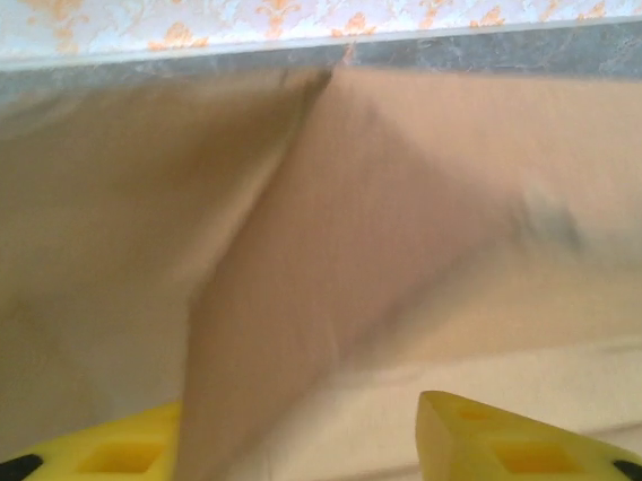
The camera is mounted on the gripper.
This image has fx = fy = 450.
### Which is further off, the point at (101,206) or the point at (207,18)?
point at (207,18)

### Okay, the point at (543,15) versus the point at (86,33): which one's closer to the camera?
point at (86,33)

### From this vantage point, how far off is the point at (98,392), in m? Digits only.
0.197

